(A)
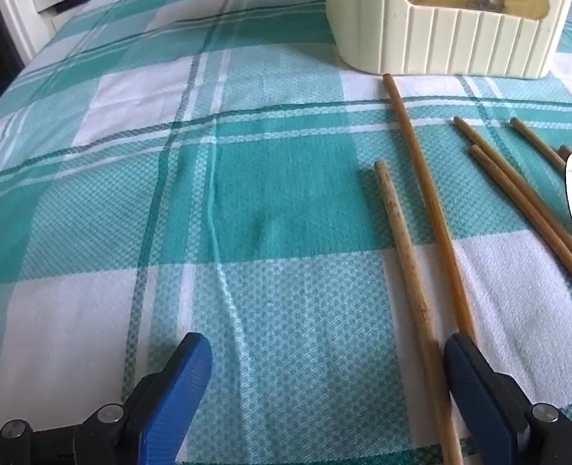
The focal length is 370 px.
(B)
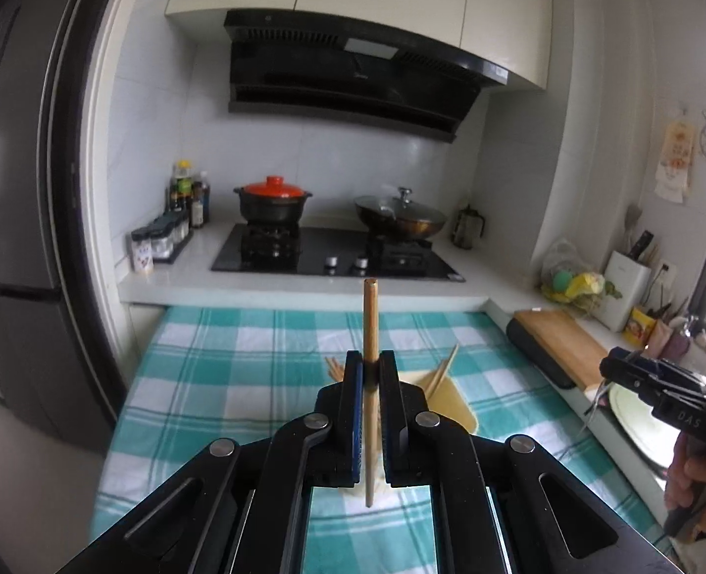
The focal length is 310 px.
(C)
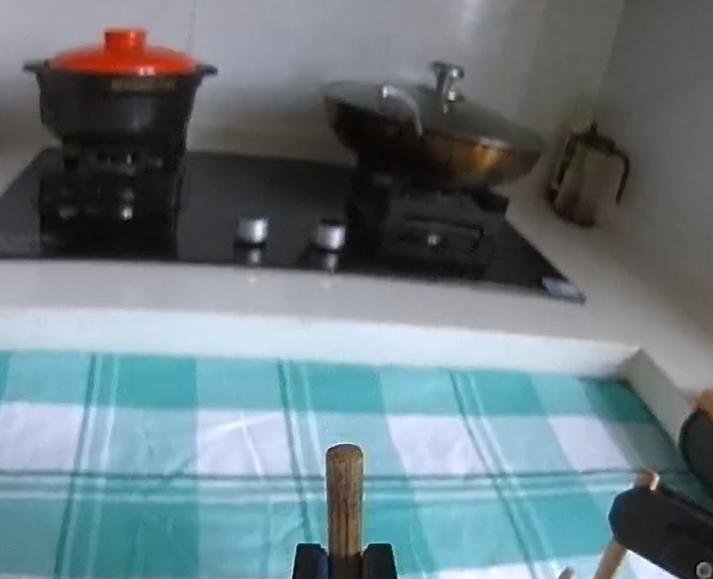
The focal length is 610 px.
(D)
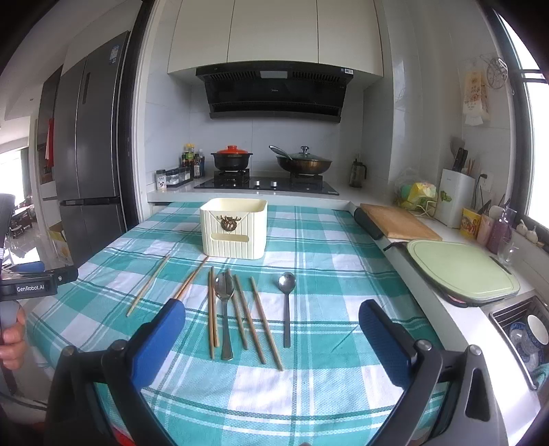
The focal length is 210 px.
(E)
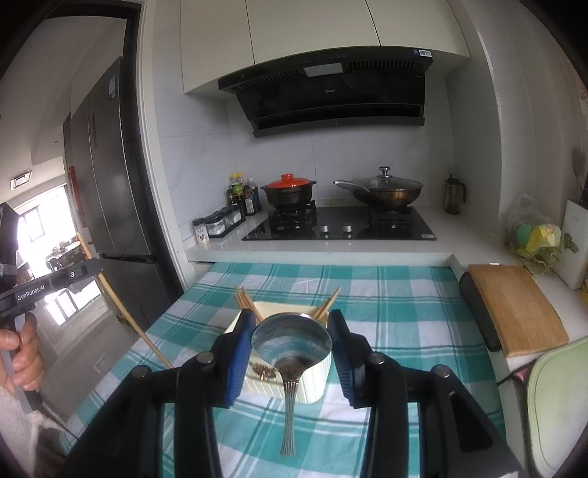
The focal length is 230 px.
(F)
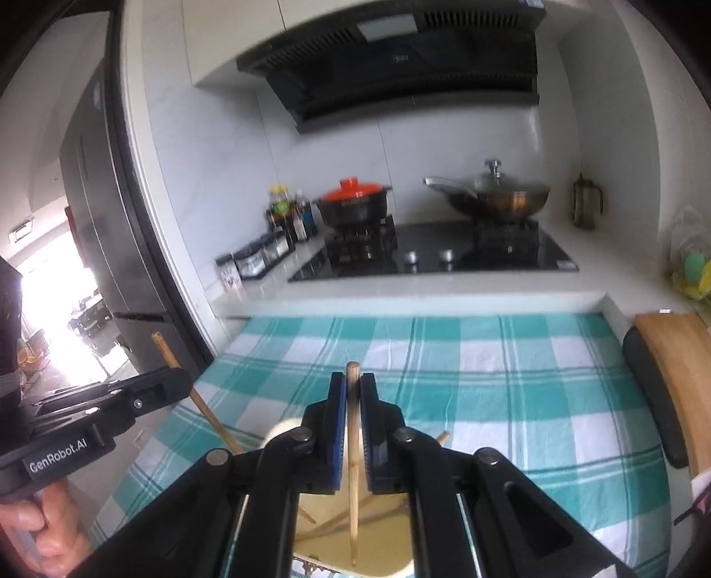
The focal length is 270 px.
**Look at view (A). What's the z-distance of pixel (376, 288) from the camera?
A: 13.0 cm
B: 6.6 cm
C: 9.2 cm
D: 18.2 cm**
A

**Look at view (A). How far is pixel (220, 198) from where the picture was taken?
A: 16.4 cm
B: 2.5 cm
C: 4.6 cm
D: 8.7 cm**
A

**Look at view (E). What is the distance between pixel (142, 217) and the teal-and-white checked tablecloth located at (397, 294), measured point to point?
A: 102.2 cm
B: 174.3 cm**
A

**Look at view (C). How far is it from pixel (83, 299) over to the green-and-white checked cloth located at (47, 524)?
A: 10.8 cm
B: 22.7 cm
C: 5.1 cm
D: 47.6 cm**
B

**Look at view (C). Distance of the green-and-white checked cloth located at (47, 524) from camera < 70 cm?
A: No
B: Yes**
B

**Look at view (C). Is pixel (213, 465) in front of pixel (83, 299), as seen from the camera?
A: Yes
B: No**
A

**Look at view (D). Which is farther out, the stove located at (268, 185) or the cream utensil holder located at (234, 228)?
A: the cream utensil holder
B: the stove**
B

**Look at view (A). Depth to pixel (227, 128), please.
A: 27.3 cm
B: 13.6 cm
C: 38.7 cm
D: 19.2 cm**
D

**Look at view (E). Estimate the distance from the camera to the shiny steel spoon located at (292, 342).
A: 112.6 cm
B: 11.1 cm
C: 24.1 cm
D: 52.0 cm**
B

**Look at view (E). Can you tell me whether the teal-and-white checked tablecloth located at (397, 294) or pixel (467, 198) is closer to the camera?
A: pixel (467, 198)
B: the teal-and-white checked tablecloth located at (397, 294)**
B

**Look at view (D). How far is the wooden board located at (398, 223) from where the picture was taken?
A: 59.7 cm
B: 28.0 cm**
A

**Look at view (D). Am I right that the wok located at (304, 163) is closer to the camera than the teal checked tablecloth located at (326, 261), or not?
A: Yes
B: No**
B

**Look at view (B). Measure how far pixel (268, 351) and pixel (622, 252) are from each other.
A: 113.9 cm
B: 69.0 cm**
A

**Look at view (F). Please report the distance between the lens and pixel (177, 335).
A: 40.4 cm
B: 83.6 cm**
B

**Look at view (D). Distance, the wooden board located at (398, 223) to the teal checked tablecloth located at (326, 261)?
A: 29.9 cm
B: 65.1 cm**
A

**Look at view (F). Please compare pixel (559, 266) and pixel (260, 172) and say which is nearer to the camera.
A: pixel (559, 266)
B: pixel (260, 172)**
A

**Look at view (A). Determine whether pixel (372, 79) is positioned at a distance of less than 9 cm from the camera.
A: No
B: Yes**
A

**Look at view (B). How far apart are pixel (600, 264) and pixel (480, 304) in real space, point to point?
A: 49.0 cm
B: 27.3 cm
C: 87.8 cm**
A

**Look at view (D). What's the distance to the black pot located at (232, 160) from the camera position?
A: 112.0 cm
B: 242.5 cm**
A

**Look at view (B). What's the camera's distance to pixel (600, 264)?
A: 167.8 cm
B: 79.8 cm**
B

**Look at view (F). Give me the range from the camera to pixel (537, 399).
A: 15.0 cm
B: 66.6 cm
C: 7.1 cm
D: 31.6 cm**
D

